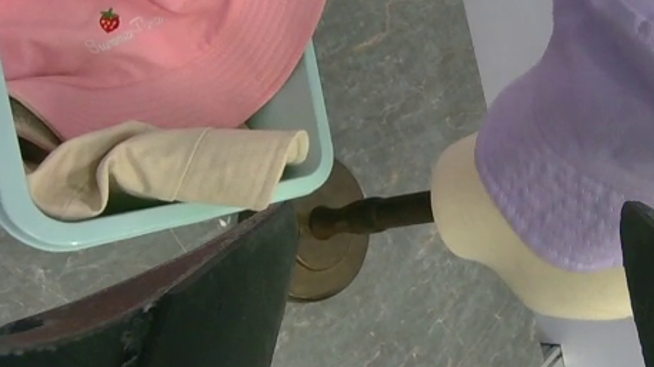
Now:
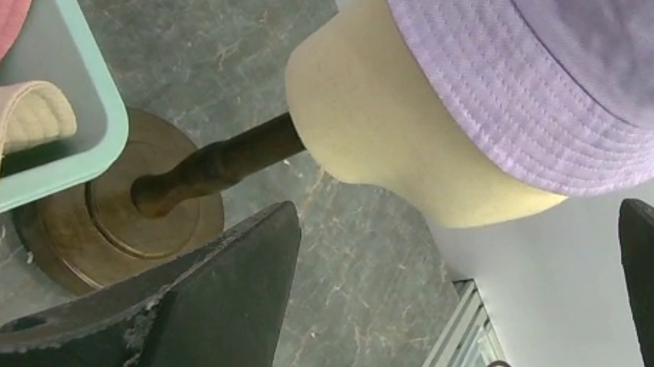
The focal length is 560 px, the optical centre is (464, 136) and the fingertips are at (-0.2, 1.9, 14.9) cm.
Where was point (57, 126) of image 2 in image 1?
[295, 157]
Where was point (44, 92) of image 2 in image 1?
[301, 136]
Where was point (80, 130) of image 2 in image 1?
[306, 160]
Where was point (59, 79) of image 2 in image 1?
[296, 123]
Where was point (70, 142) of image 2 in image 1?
[297, 167]
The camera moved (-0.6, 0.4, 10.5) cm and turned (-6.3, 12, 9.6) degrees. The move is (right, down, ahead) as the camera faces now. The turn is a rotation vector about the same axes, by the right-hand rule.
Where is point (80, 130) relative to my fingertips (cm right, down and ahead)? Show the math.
In image 1: (306, 160)
Lens distortion: too large to triangulate
Depth ≈ 29.0 cm
Right of the camera ≈ -20.2 cm
Down from the camera ≈ -0.3 cm
From the fingertips = (right, down, depth) - fingertips = (-20.2, -0.3, 29.0) - (-0.2, 1.9, 14.9) = (-20.0, -2.2, 14.1) cm
Between the fingers? no
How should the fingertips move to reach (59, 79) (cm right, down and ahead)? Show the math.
In image 1: (296, 123)
Lens distortion: too large to triangulate
Depth ≈ 29.6 cm
Right of the camera ≈ -21.8 cm
Down from the camera ≈ -3.1 cm
From the fingertips = (right, down, depth) - fingertips = (-21.8, -3.1, 29.6) - (-0.2, 1.9, 14.9) = (-21.6, -5.0, 14.7) cm
Between the fingers? no
